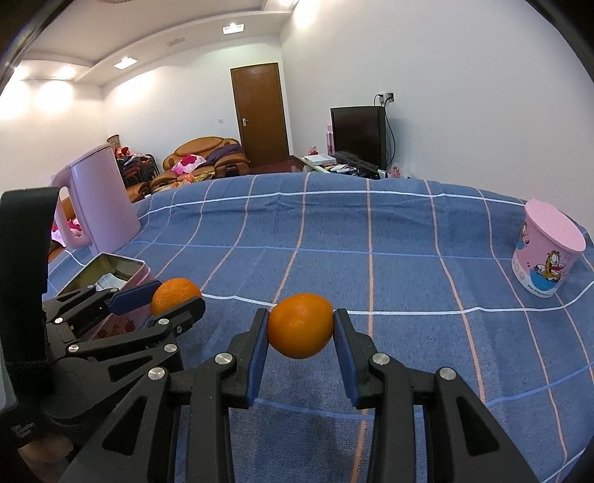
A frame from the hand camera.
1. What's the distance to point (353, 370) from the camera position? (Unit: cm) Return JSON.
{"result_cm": 7.1}
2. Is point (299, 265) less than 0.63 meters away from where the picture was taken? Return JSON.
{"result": true}
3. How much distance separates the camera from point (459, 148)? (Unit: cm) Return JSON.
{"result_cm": 83.9}
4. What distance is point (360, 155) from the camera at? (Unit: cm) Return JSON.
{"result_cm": 157.6}
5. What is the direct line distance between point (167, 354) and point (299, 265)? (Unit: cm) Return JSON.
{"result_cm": 18.0}
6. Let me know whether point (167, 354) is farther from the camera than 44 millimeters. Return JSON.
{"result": true}
